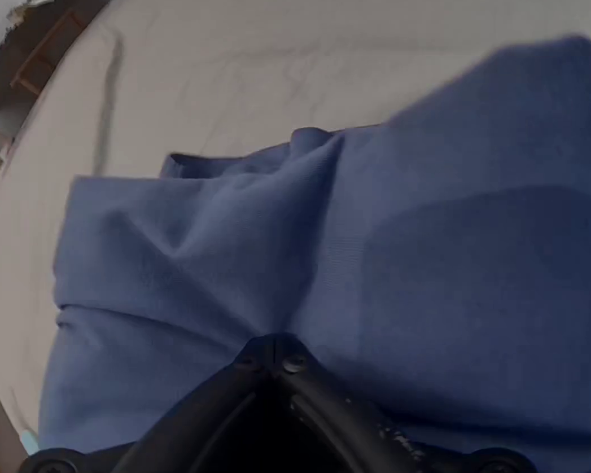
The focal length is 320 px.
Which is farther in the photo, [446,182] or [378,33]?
[378,33]

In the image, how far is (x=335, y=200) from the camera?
12.7cm

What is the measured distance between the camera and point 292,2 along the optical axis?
20.2cm

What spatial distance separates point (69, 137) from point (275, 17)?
31.3 centimetres

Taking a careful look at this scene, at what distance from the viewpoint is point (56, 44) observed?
0.914m

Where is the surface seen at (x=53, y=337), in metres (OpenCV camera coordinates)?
(-0.186, 0.085, 0.197)

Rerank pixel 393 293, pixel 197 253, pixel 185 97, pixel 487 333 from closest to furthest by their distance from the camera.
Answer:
pixel 487 333 → pixel 393 293 → pixel 197 253 → pixel 185 97

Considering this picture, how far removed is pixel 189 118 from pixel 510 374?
0.218 meters

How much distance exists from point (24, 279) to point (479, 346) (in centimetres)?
38.7

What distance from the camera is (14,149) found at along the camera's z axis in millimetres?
603

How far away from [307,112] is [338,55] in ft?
0.139

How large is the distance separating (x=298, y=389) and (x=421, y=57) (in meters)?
0.147

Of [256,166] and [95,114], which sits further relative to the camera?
[95,114]

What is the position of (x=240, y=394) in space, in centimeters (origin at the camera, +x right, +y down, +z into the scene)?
(-1.3, 4.0, 7.5)

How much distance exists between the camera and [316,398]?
0.073 meters

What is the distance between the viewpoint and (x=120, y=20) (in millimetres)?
510

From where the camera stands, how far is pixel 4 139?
1.213 meters

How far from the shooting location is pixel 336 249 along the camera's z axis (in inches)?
4.76

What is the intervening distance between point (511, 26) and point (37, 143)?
66.8 cm

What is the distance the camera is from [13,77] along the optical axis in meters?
0.972

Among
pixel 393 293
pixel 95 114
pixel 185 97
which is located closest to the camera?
pixel 393 293

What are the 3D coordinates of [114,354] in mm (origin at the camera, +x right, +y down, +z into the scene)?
(-86, 59, 132)

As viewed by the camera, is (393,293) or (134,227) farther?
(134,227)
